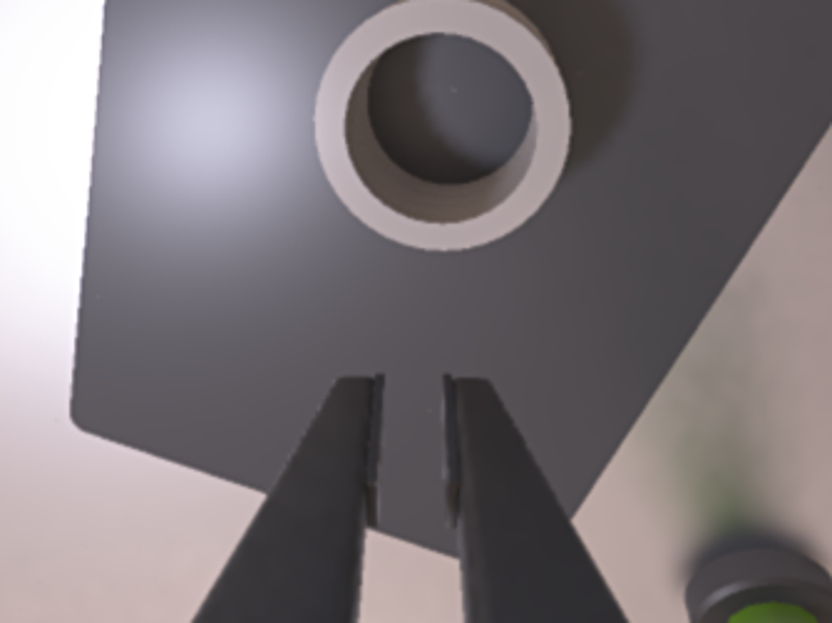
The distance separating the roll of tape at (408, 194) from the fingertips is 191 mm.
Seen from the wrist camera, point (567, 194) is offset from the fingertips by 72 mm to the right.
